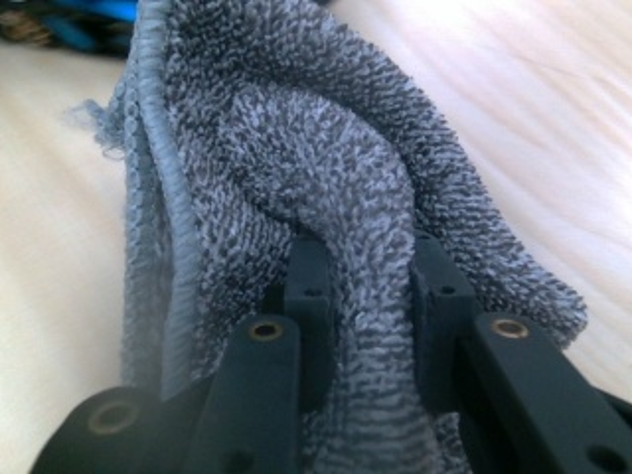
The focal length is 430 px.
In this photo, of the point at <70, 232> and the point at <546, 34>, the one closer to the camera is the point at <70, 232>.
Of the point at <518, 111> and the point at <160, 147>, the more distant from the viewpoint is the point at <518, 111>.
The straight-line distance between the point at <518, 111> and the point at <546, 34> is 0.047 metres.
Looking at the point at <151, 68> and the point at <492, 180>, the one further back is the point at <492, 180>.
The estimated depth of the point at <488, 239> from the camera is 0.085 metres.
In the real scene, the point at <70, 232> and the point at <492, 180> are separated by 0.157 metres, point to point.
